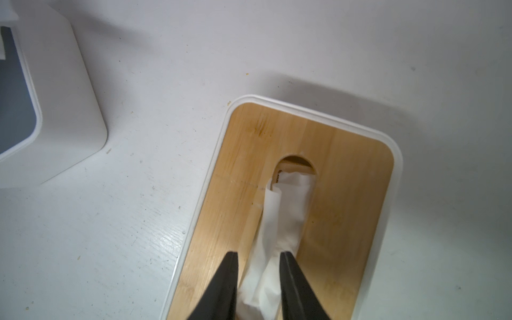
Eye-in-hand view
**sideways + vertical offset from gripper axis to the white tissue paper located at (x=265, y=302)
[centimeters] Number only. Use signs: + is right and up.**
[0.6, -4.8]

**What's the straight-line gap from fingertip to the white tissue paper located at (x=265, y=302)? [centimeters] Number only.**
4.9

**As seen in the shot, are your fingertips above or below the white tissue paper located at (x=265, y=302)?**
above

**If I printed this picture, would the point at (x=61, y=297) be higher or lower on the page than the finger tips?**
lower

